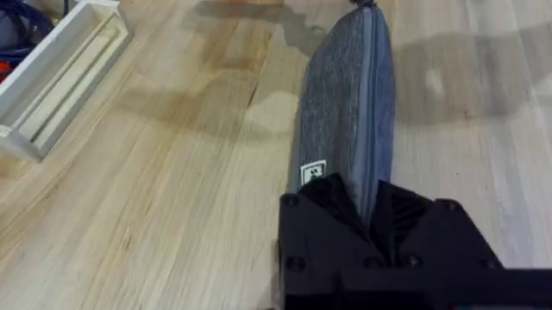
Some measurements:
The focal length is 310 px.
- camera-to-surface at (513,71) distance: 33.4 cm
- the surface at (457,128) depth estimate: 29.6 cm
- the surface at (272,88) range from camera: 32.5 cm
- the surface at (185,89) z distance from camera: 32.6 cm
